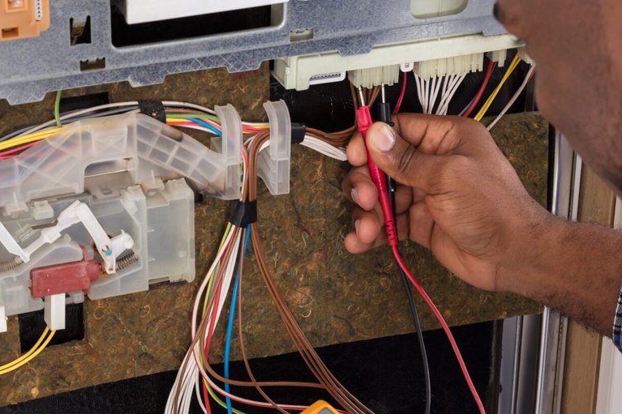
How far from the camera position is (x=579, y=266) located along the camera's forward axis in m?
1.27

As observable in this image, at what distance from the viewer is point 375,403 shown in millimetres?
1420

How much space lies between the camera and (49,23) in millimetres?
1019

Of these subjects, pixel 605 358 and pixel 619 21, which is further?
pixel 605 358

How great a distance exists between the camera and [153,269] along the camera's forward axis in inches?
47.3

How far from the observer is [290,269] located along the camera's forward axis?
1.27m

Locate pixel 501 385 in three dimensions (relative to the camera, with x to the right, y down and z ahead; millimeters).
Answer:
(214, 201, 1486)

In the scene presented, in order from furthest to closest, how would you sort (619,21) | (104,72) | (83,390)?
(83,390) → (104,72) → (619,21)

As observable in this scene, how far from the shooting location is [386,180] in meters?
1.24

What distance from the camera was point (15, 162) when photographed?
1106mm

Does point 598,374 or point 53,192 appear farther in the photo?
point 598,374

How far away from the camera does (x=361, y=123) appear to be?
1215 mm

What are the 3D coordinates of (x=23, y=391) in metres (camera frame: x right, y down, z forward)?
(-0.26, 0.17, 1.20)

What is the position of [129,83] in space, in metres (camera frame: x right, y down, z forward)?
(-0.15, -0.10, 1.12)

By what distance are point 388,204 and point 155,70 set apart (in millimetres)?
276

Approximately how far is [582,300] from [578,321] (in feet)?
0.11

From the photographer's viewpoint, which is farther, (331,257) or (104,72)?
(331,257)

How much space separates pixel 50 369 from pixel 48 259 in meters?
0.12

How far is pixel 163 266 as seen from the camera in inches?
47.4

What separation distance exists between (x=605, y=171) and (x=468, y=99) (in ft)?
1.30

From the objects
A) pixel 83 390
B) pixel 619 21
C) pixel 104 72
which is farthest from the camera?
pixel 83 390

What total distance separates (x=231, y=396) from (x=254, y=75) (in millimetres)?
336

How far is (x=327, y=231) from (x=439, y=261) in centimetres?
13
